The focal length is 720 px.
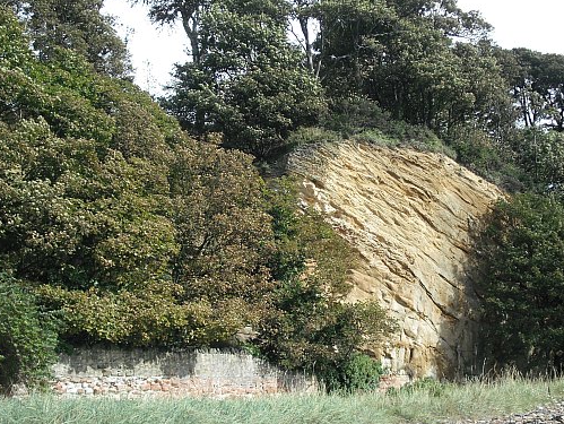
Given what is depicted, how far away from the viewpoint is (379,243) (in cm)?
2855

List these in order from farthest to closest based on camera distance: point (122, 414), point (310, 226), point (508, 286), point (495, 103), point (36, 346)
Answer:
point (495, 103), point (508, 286), point (310, 226), point (36, 346), point (122, 414)

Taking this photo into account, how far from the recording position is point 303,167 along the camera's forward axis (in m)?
28.7

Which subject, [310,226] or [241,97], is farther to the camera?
[241,97]

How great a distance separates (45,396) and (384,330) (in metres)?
13.1

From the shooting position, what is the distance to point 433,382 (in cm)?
2385

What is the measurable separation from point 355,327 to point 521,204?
43.7 ft

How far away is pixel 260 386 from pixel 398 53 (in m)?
18.3

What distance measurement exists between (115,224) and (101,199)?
1.00 metres

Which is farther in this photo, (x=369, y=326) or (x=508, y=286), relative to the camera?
(x=508, y=286)

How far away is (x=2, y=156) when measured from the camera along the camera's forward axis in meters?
18.4

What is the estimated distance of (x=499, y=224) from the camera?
3325 centimetres

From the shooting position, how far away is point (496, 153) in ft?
122

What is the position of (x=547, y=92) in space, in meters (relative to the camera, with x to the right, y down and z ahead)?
(18.04, -8.13, 49.67)

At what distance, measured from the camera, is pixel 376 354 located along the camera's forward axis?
83.7 feet

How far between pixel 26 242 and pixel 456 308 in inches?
742

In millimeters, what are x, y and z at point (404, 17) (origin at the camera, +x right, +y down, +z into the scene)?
(6033, -9616, 36042)

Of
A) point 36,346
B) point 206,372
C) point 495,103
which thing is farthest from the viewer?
point 495,103

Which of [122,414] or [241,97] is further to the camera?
[241,97]

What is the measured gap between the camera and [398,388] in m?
24.3

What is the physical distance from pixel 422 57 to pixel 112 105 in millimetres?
15431

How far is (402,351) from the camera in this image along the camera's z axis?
27.2 m

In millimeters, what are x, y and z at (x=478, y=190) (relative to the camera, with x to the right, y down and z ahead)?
(9070, -985, 33516)
